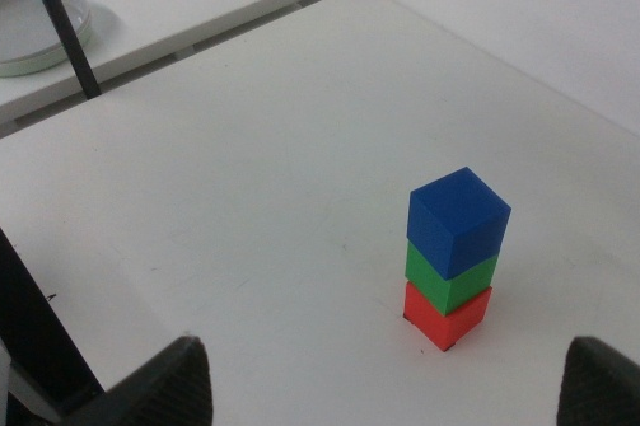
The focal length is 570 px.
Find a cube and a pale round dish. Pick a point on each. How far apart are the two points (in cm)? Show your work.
Cube: at (458, 211), depth ~ 38.0 cm
Pale round dish: at (3, 37), depth ~ 76.4 cm
Difference across the image ~ 58.3 cm
Depth difference = 76.4 - 38.0 = 38.4 cm
Total distance = sqrt(difference across the image**2 + depth difference**2) = sqrt(58.3**2 + 38.4**2) = 69.8 cm
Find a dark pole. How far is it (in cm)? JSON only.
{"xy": [88, 76], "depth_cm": 68.4}
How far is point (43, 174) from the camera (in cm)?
61.6
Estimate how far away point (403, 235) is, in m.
0.563
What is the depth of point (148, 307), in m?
0.509
